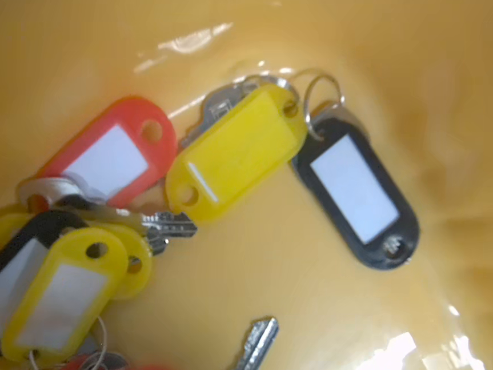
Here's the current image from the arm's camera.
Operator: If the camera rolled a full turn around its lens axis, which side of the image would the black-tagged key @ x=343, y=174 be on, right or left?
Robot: right
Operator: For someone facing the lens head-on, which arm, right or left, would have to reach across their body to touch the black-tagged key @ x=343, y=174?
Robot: right
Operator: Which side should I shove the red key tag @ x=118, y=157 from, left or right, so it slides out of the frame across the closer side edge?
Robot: right
